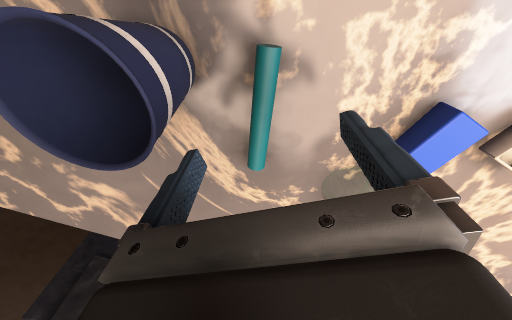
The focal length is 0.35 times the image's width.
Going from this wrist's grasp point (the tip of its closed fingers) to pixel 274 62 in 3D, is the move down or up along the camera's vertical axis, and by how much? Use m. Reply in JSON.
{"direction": "up", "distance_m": 0.069}

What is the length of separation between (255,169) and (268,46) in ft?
0.420

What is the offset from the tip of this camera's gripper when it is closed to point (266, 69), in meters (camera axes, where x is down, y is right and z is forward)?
(-0.064, 0.001, 0.013)

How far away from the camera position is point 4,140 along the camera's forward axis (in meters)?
0.245

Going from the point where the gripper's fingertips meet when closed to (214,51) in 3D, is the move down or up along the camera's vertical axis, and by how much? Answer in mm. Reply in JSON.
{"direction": "up", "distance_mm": 86}

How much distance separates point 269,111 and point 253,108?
0.016m

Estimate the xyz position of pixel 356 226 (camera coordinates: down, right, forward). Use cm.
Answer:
(1.9, 2.9, 5.6)

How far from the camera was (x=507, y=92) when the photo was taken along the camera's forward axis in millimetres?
193

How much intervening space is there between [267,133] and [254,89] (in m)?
0.047

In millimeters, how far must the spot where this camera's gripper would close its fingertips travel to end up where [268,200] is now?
163

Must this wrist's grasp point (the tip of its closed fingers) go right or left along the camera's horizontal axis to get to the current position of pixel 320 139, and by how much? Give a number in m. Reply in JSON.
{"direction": "right", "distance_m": 0.068}

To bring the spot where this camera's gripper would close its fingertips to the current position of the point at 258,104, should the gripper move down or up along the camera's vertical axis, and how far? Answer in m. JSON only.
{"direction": "up", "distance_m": 0.039}

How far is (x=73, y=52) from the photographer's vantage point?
127 mm

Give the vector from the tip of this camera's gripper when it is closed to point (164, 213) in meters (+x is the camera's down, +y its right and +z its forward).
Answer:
(0.043, -0.059, -0.047)

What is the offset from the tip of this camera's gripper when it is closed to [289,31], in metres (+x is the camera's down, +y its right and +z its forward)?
(-0.097, 0.021, 0.014)

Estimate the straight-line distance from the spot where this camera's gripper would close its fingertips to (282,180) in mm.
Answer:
129

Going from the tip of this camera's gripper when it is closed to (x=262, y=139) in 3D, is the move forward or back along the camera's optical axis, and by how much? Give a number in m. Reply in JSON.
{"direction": "forward", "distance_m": 0.055}

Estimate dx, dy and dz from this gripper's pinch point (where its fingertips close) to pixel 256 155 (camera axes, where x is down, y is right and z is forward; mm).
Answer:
(9, -8, 67)

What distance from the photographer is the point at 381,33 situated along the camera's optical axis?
16.7 centimetres

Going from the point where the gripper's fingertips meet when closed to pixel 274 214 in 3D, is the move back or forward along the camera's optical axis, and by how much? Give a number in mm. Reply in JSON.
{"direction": "back", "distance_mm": 86}
